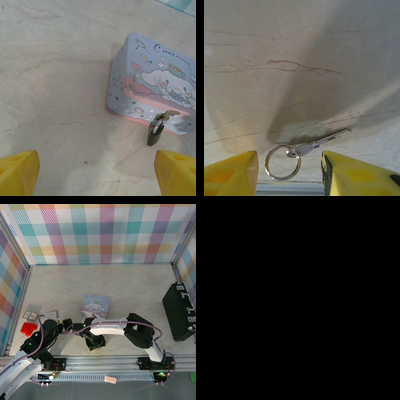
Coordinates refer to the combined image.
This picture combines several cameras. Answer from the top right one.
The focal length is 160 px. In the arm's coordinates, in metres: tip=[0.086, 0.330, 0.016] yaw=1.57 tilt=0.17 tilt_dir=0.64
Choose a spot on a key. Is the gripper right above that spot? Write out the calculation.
Key: pixel (317, 143)
Where the gripper would land: (288, 153)
Gap right in the picture ≈ 0.017 m
Gap up in the picture ≈ 0.005 m
Picture right, in the arm's axes = (cos(yaw), sin(yaw)) = (cos(1.57), sin(1.57)) = (0.001, 1.000)
Picture up, in the arm's axes = (-sin(yaw), cos(yaw)) = (-1.000, 0.001)
Move = gap right × picture right + gap up × picture up = 0.017 × (0.001, 1.000) + 0.005 × (-1.000, 0.001) = (-0.005, 0.017) m
New position = tip + move = (0.086, 0.330) + (-0.005, 0.017) = (0.081, 0.347) m
Distance to move = √((-0.005)² + 0.017²) = 0.018 m
Lined up (within 0.02 m)? 0.018 < 0.02, so yes
